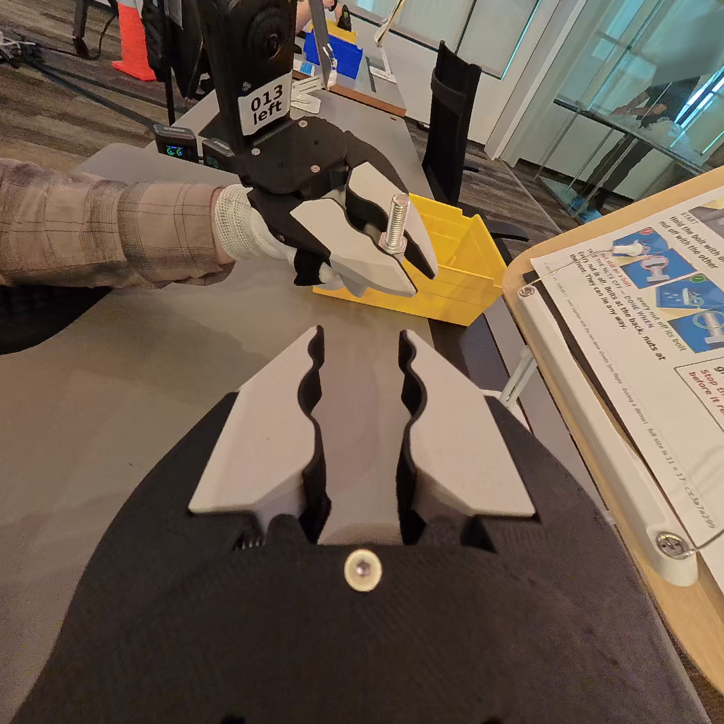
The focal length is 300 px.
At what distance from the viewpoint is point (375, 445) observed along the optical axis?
333mm

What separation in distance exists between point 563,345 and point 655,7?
605.4 cm

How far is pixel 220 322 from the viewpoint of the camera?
1.232 ft

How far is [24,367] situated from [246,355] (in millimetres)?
193

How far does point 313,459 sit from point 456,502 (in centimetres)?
3.3

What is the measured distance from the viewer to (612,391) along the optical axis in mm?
206

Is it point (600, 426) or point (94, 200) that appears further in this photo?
point (94, 200)

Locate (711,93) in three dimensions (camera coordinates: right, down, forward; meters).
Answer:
(4.219, -3.241, 3.664)

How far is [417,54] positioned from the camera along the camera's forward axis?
379.2cm

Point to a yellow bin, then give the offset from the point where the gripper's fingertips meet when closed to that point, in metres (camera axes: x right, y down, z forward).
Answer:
(462,282), offset (0.142, -0.098, 0.279)

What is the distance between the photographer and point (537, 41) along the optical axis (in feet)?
12.338

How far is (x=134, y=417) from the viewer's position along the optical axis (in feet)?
0.924

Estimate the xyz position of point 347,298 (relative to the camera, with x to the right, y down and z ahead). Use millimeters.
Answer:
(-22, -98, 465)

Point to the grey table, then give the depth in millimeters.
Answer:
(157, 391), 301 millimeters

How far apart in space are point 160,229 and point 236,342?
138 millimetres

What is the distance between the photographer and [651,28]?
11.693 feet

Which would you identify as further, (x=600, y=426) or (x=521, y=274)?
(x=521, y=274)

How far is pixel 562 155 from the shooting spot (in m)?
4.415

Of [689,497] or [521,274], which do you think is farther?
[521,274]
